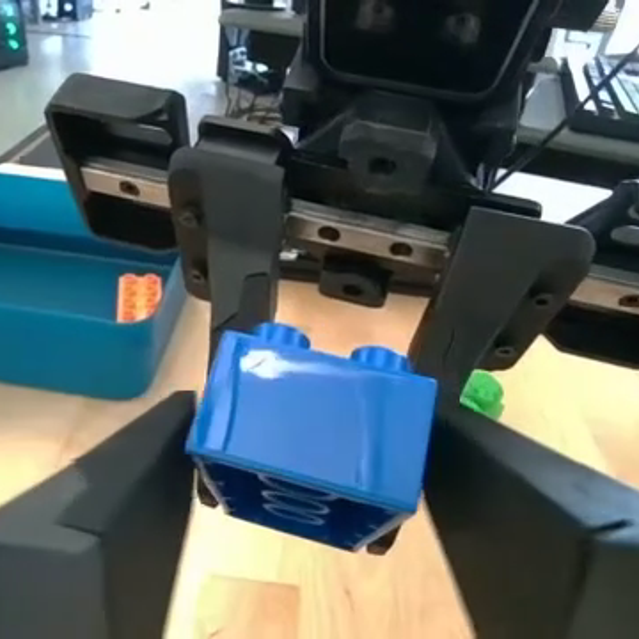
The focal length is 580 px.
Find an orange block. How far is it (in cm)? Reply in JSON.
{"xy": [137, 286], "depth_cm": 43.3}
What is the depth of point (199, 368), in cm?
39.8
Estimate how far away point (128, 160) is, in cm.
17.1
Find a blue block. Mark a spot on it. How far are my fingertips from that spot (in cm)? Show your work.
Where the fingertips would meet: pixel (304, 425), depth ≈ 11.0 cm
Blue block: pixel (307, 441), depth ≈ 8.3 cm
Forward = object depth - fingertip depth = 8.3 - 11.0 = -2.7 cm
Right of the fingertips ≈ -0.2 cm
Down from the fingertips ≈ -0.2 cm
Straight-line distance = sqrt(forward^2 + right^2 + down^2) = sqrt((-2.7)^2 + (-0.2)^2 + (-0.2)^2) = 2.7 cm
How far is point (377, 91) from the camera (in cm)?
14.9
